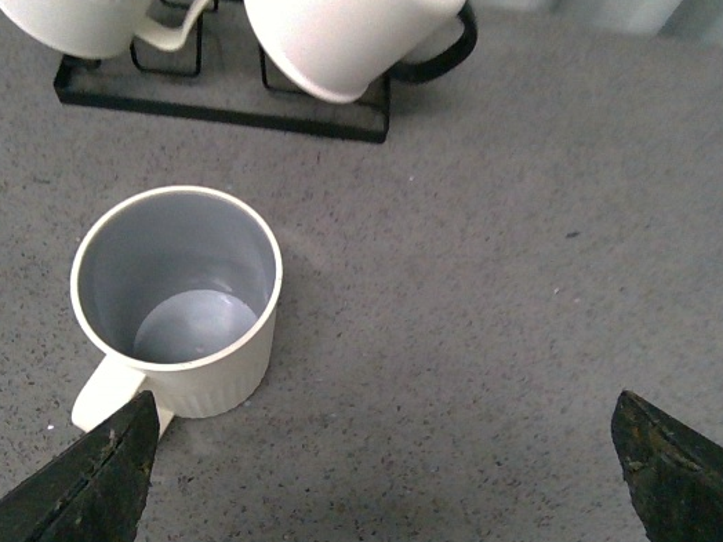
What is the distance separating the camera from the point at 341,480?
0.275 m

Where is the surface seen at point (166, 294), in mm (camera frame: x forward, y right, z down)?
(298, -108, 13)

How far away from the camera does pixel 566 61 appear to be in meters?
0.473

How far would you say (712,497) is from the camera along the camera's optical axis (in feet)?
0.258

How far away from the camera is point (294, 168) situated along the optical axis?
1.197 feet

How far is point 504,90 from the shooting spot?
440 millimetres

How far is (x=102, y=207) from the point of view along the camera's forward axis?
326mm

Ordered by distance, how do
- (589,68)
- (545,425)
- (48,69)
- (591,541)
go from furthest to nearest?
(589,68) > (48,69) > (545,425) > (591,541)

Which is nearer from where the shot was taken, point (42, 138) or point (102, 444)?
point (102, 444)

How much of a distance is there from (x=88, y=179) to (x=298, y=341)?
0.549 feet

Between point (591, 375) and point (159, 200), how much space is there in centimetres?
25.8

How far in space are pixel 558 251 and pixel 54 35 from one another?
32.6 centimetres

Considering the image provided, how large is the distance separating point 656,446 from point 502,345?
9.50 inches

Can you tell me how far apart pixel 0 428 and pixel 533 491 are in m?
0.271

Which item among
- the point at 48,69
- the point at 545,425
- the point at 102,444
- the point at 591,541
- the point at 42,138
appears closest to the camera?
the point at 102,444

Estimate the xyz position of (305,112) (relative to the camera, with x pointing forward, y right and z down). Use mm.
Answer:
(386, -39, -111)

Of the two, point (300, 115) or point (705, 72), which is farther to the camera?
point (705, 72)

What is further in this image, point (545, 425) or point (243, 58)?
point (243, 58)

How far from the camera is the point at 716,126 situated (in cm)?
46.3

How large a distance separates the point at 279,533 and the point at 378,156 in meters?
0.245

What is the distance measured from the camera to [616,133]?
43.7 centimetres

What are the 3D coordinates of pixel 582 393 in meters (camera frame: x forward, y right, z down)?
(0.321, 0.127, 0.071)

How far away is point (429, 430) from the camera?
0.295 metres
